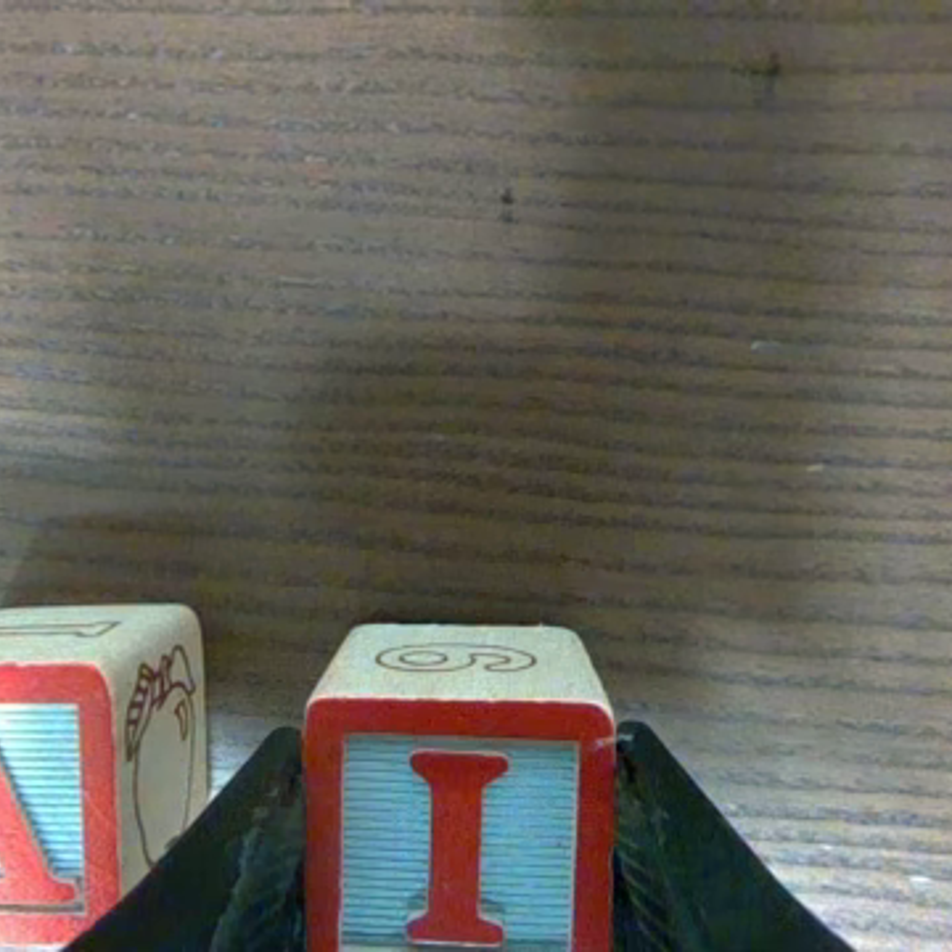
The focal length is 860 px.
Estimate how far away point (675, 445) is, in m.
0.115
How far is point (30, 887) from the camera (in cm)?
8.9
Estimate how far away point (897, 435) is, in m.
0.114
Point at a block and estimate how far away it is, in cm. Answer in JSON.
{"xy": [461, 723], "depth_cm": 8.1}
